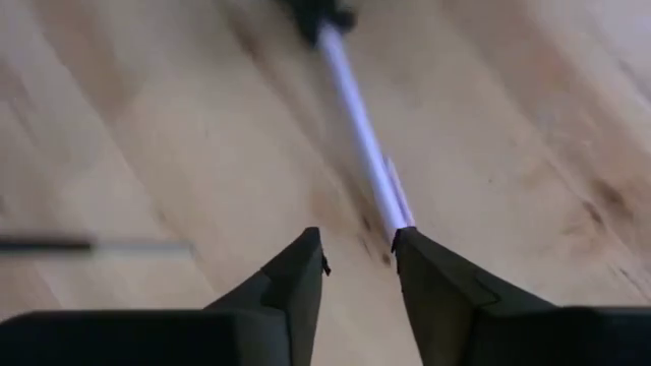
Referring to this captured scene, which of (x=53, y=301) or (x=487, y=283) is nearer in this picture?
(x=487, y=283)

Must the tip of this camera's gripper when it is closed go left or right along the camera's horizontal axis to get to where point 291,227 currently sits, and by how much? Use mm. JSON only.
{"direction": "left", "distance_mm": 31}

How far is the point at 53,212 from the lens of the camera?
189 mm

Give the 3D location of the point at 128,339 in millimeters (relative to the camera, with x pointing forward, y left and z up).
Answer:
(35, 22, -17)

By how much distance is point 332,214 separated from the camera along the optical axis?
0.166m

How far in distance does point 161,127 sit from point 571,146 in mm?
204

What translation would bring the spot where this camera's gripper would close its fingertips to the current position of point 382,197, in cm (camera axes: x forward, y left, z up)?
(5.2, -1.5, 1.1)

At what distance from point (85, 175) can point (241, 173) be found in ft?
0.307

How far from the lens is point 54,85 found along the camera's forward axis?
186mm

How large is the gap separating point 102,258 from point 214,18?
147mm

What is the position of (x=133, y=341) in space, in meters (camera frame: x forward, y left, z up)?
(0.035, 0.021, -0.017)

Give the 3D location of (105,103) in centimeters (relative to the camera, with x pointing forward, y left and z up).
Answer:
(18.2, 12.6, 4.4)

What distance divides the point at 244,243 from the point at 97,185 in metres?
0.093

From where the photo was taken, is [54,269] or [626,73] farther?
[54,269]

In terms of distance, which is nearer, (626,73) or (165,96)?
(626,73)

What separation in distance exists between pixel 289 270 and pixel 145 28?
17.3 cm

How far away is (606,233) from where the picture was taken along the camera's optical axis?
0.148 metres

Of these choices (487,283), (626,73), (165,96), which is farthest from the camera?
(165,96)

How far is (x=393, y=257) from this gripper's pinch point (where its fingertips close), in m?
0.059

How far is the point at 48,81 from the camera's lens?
0.187m

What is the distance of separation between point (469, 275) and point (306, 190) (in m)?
0.107

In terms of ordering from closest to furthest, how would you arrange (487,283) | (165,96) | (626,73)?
(487,283)
(626,73)
(165,96)

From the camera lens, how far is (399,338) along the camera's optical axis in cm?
16.3

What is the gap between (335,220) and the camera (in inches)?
6.51

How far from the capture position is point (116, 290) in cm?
18.5

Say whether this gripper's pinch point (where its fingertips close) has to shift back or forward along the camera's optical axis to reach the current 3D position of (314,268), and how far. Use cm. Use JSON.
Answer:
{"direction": "back", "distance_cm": 2.9}

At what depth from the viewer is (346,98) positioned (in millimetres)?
163
